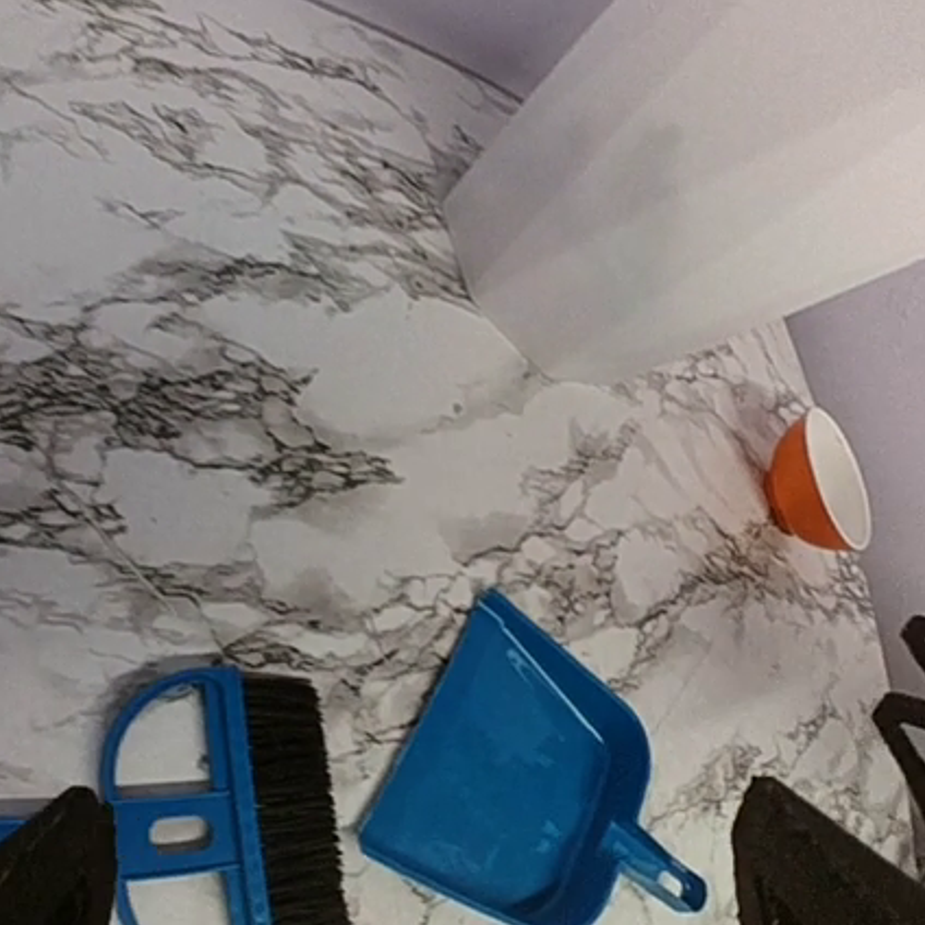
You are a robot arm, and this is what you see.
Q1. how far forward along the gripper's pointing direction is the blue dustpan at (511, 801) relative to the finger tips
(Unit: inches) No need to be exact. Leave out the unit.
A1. 5

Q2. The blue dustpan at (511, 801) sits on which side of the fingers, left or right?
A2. right

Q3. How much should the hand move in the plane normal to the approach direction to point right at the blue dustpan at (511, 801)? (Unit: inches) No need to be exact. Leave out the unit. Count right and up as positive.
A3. (2, -6)

